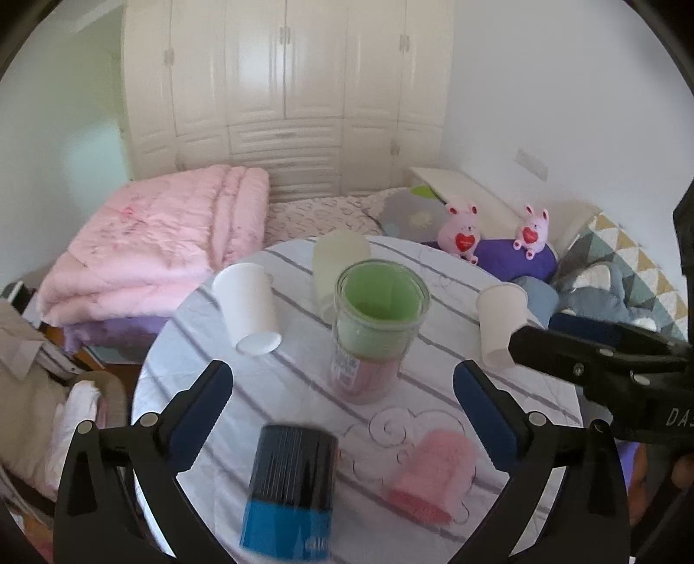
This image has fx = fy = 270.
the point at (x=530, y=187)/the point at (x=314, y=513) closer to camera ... the point at (x=314, y=513)
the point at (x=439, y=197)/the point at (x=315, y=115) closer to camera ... the point at (x=439, y=197)
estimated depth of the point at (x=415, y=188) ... 130cm
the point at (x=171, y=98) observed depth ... 119cm
